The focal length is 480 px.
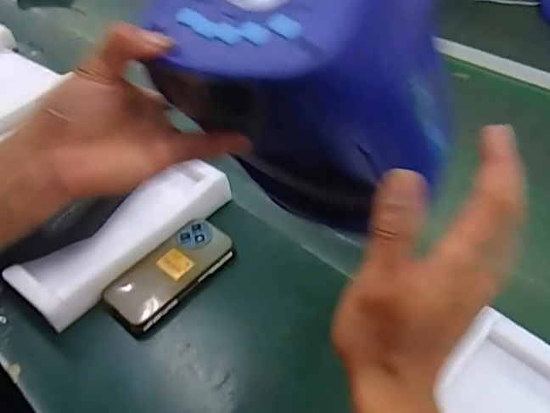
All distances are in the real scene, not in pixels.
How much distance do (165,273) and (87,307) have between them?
0.323 ft

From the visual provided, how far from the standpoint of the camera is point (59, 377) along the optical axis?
52.2cm

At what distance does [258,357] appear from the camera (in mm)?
528

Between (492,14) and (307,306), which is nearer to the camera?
(307,306)

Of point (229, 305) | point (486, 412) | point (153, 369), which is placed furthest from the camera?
point (229, 305)

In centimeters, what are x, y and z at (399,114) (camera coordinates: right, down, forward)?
(8.4, -6.2, 32.6)

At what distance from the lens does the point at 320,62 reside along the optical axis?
246mm

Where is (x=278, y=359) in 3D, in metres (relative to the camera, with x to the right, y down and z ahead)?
(0.004, 0.166, 0.525)

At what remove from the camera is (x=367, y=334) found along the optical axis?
0.24 metres

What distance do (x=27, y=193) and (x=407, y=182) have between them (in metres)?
0.22

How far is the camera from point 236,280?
1.970 ft

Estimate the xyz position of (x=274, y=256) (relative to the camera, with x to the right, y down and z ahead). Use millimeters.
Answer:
(-1, 64, 623)

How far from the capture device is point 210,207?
65.7 centimetres

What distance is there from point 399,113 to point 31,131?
0.770 ft

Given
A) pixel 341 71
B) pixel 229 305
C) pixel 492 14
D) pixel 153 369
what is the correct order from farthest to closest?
pixel 492 14
pixel 229 305
pixel 153 369
pixel 341 71

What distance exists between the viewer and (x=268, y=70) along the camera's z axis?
0.827 ft

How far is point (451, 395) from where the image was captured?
48.3 centimetres

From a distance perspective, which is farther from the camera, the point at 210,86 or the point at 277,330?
the point at 277,330

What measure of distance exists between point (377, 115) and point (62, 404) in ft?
1.41

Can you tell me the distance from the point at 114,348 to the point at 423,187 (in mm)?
437

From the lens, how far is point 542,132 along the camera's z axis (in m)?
0.81

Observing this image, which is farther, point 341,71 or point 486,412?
point 486,412

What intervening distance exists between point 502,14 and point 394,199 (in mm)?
1092
